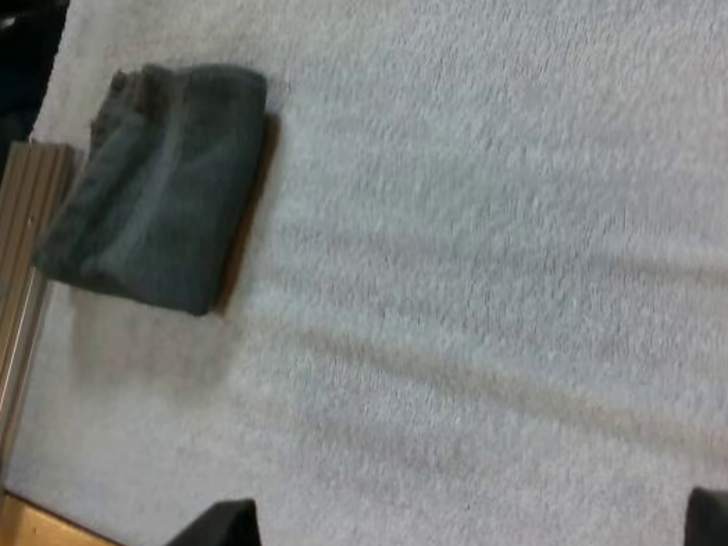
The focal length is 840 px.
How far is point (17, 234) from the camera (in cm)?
65.8
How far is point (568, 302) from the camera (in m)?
0.39
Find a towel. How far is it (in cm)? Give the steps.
Location: (143, 229)
Edge pixels: (120, 295), (189, 68)
Apparent span = sqrt((189 - 120)^2 + (295 - 68)^2) = 237 px
Actual span ≈ 14.8 cm
Depth = focal length * actual span / apparent span = 840 * 14.8 / 237 = 52.5 cm
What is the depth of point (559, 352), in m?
0.39
